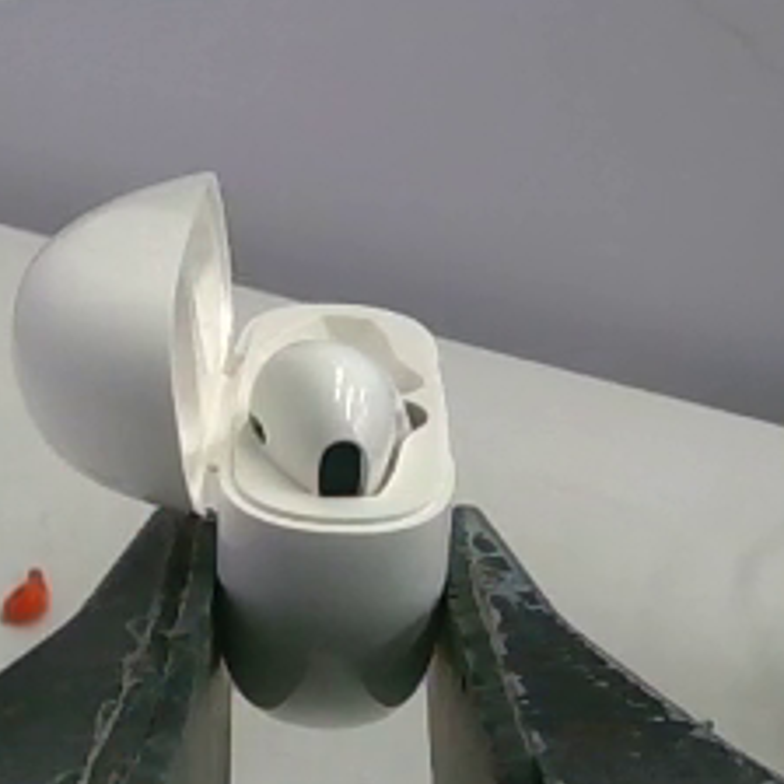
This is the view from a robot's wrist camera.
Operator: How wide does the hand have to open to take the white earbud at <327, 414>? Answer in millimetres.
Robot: 13 mm.
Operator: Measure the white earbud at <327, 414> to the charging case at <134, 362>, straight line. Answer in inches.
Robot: 0.6 in.
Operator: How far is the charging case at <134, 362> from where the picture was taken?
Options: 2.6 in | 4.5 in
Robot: 4.5 in
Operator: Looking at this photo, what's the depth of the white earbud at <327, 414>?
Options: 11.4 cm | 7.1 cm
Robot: 11.4 cm
